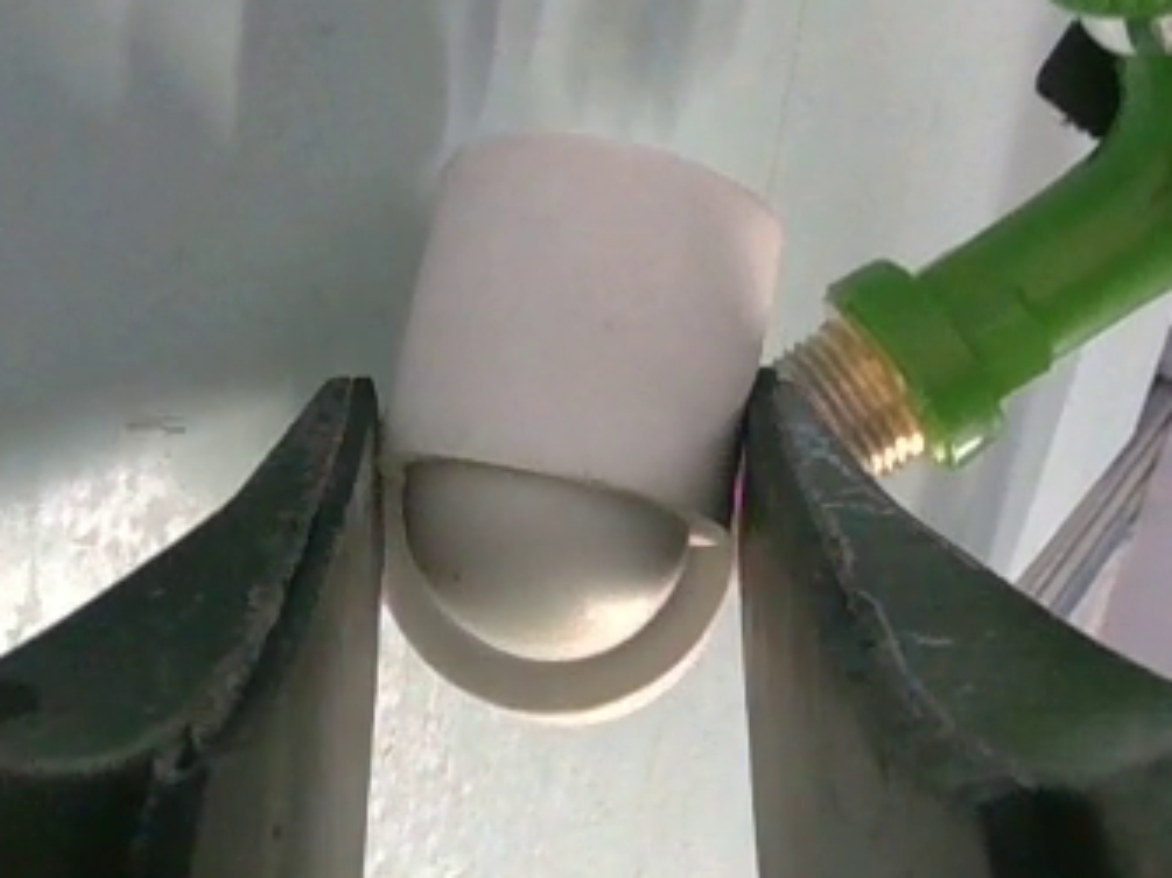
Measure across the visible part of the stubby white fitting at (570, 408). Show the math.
Physical size ≈ 5.1 cm
Endpoints: (524, 711), (612, 140)
Apparent size = √((612 - 524)² + (711 - 140)²) = 578 px
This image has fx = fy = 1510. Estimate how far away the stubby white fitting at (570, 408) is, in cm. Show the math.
Distance = focal length × physical size / apparent size = 1510 × 5.1 / 578 = 13.3 cm
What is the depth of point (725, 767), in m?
0.330
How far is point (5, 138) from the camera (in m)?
0.111
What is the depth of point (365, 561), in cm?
11.7
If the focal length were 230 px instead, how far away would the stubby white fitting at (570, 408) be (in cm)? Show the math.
Distance = focal length × physical size / apparent size = 230 × 5.1 / 578 = 2.0 cm
